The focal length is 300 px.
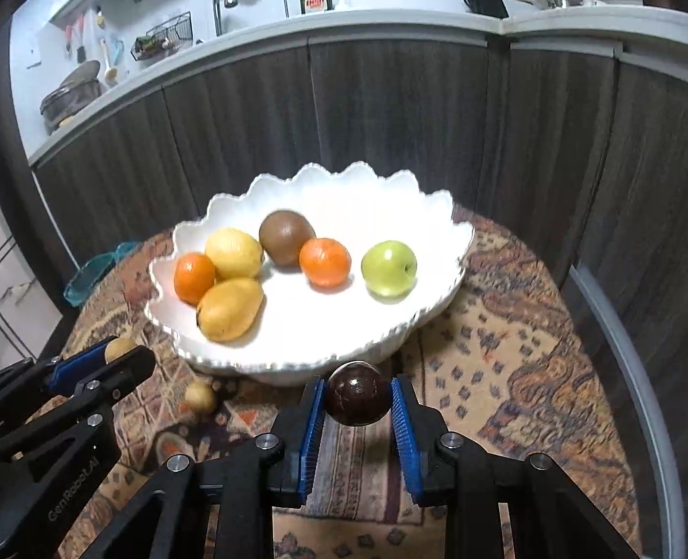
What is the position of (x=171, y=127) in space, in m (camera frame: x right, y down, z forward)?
(-0.476, -0.427, 0.656)

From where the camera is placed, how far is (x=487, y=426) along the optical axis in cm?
16.6

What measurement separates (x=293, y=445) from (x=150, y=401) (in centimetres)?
21.2

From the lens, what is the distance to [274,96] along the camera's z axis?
2.006 ft

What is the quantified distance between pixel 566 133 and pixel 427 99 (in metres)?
0.34

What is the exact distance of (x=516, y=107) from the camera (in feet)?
1.63

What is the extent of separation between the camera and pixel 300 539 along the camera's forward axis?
125 mm

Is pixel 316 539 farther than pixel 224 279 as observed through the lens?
No

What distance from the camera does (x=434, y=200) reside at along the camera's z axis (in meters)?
0.28

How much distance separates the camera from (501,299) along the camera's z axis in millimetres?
254

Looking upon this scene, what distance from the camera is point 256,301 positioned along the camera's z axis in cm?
25.0

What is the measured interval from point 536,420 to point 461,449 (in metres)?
0.15

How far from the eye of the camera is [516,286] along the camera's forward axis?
0.26 m

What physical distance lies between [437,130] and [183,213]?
0.77 metres

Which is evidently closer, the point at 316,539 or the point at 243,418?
the point at 316,539

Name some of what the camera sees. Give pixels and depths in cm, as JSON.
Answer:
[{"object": "dark maroon round fruit", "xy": [358, 395], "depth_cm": 10.5}, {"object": "patterned cloth", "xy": [524, 360], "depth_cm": 19.9}, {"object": "green apple", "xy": [390, 268], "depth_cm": 23.9}]

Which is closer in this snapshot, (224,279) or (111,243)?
(224,279)

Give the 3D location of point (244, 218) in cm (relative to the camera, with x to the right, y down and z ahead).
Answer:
(-12.0, -7.4, 34.5)
